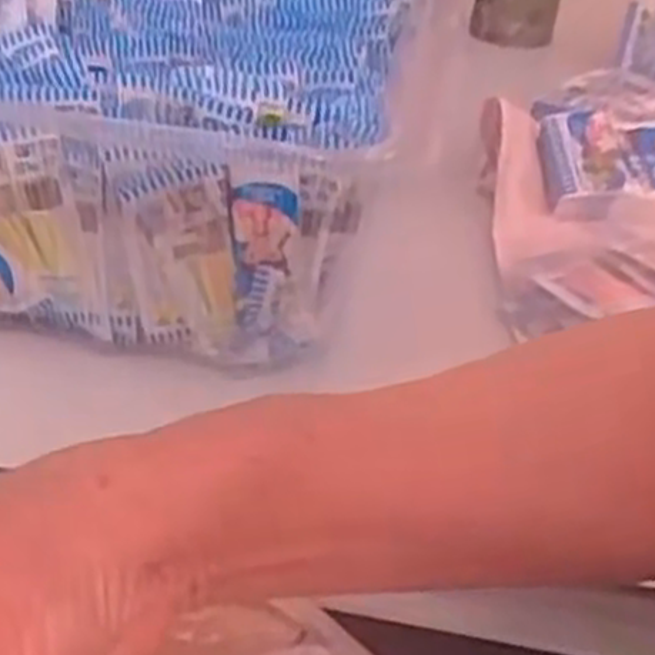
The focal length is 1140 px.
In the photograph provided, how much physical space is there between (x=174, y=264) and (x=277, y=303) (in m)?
0.05

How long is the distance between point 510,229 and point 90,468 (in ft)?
1.55

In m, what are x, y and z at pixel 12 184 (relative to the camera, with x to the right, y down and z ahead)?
(-0.142, -0.064, 0.503)

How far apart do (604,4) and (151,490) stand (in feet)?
4.21

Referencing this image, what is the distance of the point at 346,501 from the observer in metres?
0.29

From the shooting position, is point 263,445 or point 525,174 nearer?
point 263,445

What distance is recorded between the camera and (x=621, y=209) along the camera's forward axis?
704 mm

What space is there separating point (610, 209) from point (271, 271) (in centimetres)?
27.8

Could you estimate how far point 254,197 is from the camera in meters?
0.49

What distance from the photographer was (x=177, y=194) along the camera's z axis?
49.5 centimetres

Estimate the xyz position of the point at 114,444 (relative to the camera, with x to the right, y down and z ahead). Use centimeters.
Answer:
(-5.1, 2.8, 27.0)

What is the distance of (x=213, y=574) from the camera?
27.8 cm

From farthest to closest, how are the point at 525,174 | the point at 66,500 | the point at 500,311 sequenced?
1. the point at 525,174
2. the point at 500,311
3. the point at 66,500

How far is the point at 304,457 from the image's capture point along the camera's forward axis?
11.13 inches

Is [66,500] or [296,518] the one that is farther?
[296,518]

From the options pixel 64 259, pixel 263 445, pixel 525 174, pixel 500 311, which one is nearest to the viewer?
pixel 263 445

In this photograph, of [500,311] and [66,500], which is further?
[500,311]

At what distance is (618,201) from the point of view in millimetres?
707

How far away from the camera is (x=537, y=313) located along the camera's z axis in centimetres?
60.8

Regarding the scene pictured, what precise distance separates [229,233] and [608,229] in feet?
0.94

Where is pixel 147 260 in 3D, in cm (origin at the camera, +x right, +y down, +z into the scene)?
(-8.3, -3.1, 51.9)

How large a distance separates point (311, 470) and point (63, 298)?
291 millimetres

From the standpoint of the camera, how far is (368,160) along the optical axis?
1.529 feet
